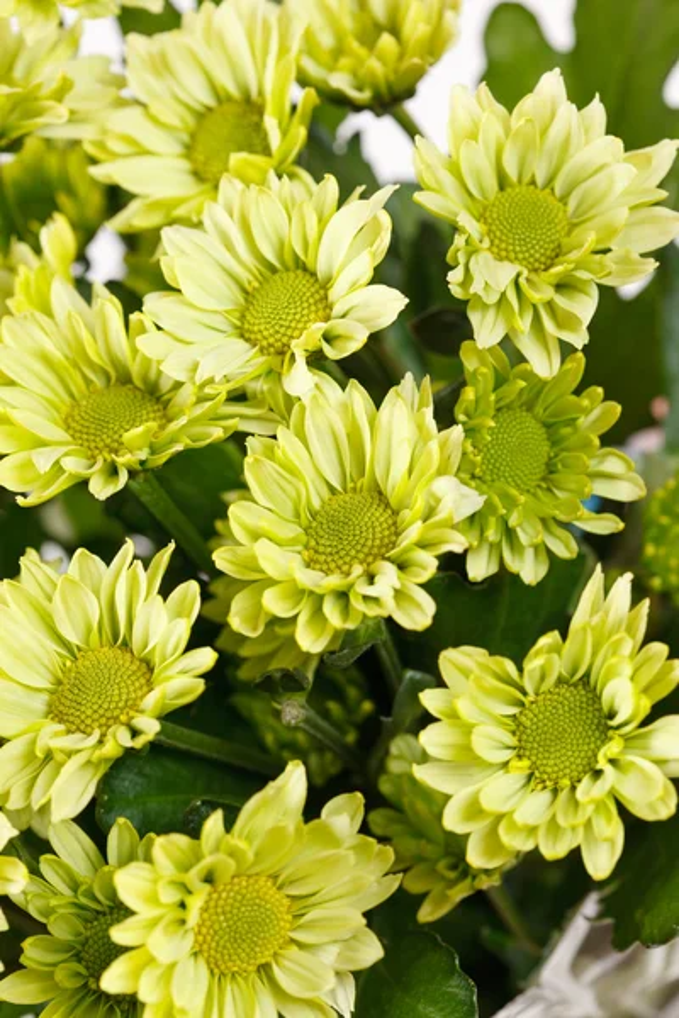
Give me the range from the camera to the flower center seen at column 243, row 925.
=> roughly 15.2 inches
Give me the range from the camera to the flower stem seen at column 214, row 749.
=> roughly 16.9 inches
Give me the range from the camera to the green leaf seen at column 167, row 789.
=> roughly 16.8 inches
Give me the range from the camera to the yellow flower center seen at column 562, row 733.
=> roughly 15.7 inches
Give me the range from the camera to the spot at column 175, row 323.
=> roughly 16.4 inches
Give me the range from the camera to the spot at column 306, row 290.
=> roughly 16.6 inches
